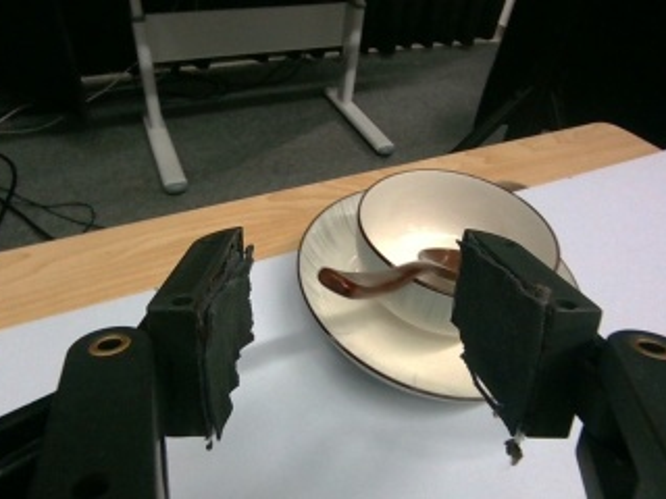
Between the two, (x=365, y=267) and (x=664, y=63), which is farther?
(x=664, y=63)

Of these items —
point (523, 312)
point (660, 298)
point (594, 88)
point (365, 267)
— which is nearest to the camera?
point (523, 312)

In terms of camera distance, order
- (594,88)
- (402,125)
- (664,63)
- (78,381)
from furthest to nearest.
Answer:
1. (402,125)
2. (594,88)
3. (664,63)
4. (78,381)

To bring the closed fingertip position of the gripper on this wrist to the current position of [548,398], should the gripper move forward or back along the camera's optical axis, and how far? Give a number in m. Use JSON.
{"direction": "back", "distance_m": 0.035}

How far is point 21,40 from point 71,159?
1.270 feet

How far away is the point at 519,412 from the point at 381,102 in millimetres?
2014

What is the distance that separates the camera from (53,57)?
4.299 ft

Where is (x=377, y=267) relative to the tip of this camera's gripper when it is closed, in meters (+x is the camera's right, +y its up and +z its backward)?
(0.020, -0.002, -0.130)

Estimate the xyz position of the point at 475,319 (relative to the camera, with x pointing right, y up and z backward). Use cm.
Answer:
(3.0, -1.5, -9.8)

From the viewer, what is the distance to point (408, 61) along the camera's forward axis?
2.353 meters

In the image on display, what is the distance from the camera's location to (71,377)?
6.1cm

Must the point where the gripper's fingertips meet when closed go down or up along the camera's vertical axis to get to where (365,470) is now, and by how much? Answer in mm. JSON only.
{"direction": "down", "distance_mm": 105}

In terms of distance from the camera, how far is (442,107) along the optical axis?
78.63 inches

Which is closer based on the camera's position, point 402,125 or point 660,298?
point 660,298

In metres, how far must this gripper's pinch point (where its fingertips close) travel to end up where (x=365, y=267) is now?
0.146

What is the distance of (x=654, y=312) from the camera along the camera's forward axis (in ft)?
1.095

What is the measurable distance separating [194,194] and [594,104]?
1.183 meters

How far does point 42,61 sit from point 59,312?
143.1 centimetres

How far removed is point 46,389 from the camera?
0.239m

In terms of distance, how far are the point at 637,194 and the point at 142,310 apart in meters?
0.458

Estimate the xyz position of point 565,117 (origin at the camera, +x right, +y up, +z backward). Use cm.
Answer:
(70.0, 40.0, -139.7)

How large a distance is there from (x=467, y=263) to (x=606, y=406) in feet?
0.130

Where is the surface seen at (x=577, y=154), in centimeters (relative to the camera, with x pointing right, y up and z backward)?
(28.2, 11.0, -53.5)

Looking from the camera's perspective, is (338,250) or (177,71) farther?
(177,71)

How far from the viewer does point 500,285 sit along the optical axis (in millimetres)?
88

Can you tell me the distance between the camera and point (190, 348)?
72 mm

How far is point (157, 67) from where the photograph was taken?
1930 millimetres
